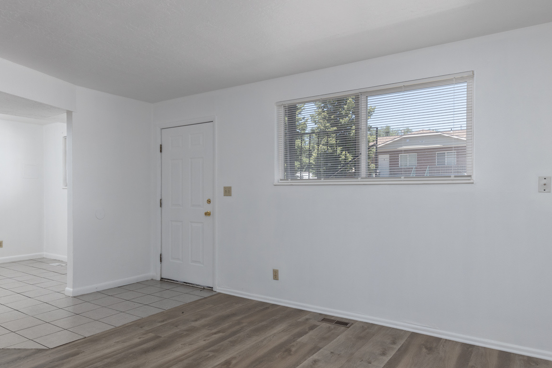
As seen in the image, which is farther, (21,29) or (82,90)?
(82,90)

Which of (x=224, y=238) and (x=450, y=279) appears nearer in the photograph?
(x=450, y=279)

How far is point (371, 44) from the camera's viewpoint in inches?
138

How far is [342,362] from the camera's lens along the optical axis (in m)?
2.94

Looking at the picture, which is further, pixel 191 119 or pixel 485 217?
pixel 191 119

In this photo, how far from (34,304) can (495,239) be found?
4.52m

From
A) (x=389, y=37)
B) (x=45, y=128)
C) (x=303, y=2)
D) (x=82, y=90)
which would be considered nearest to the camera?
(x=303, y=2)

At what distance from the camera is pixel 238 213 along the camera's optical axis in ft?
15.5

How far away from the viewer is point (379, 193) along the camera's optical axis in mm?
3818

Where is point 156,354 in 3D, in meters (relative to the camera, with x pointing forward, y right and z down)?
(2.89, -0.92, 1.31)

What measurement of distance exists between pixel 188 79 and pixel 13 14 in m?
1.96

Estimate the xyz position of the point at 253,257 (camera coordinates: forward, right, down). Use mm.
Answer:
(4602, -285, 863)

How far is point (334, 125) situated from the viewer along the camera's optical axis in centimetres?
414

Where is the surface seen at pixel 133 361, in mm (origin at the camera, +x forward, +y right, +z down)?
(2764, -1057, 1308)

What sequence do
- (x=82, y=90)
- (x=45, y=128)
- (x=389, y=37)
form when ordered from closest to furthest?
(x=389, y=37), (x=82, y=90), (x=45, y=128)

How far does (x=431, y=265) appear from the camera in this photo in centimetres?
358

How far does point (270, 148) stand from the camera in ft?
14.7

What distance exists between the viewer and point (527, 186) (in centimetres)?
325

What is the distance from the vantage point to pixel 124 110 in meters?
5.10

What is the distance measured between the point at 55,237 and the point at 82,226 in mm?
2946

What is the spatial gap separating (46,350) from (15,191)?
15.9 ft

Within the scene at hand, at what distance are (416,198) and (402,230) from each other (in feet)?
1.01

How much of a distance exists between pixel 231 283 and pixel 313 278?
1126 millimetres
